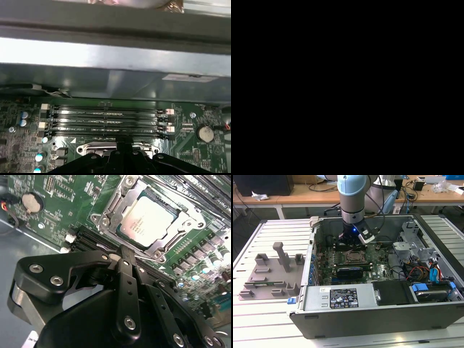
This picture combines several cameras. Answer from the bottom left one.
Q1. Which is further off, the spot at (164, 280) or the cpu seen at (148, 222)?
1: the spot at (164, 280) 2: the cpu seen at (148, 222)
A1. 1

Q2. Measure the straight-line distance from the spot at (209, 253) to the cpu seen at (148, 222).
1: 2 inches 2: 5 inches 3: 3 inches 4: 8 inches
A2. 3

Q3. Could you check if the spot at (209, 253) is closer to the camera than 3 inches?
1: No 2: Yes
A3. 1

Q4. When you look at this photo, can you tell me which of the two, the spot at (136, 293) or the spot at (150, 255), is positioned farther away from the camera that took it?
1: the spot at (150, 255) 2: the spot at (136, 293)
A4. 1

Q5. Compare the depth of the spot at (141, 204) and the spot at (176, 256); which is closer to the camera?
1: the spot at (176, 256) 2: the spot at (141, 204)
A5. 2

